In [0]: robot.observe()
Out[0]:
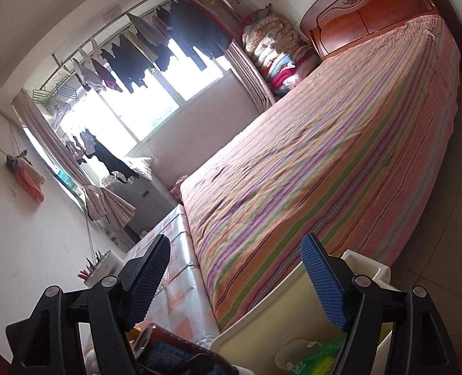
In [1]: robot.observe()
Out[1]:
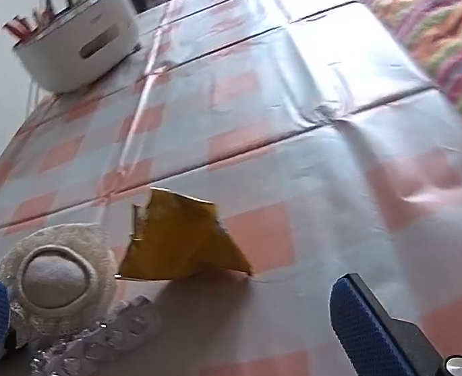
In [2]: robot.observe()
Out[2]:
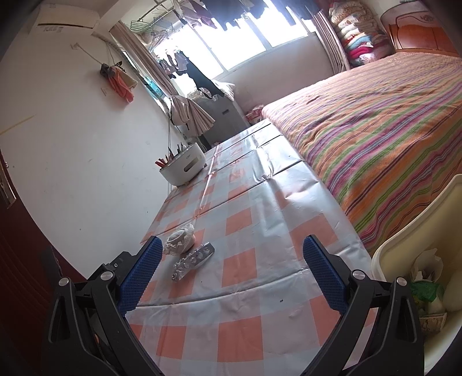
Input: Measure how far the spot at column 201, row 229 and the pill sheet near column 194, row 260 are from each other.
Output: ~105 mm
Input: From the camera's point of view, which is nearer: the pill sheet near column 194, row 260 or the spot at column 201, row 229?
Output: The pill sheet near column 194, row 260
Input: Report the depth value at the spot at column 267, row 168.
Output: ~447 mm
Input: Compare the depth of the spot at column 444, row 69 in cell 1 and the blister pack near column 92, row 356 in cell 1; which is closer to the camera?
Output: The blister pack near column 92, row 356 in cell 1
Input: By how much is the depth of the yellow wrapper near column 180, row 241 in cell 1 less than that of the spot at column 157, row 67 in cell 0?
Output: 1904 mm
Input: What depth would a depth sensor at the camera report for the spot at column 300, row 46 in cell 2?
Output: ~1874 mm
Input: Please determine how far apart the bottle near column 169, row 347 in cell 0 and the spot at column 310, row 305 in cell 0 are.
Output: ~210 mm
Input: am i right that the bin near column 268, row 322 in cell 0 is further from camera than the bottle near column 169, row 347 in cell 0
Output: Yes
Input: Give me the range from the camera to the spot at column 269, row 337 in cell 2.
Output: ~132 mm
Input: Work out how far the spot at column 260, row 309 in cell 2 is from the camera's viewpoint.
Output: ~168 mm
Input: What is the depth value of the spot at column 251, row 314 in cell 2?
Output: ~168 mm
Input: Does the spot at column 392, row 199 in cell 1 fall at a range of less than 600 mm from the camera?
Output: Yes
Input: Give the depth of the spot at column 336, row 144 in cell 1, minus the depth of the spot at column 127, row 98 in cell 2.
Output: -745 mm
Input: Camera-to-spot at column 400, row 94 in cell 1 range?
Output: ~311 mm
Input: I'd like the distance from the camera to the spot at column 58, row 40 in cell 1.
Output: ~556 mm
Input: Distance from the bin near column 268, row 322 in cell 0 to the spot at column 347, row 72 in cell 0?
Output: ~1221 mm
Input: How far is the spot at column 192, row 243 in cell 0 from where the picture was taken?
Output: ~649 mm
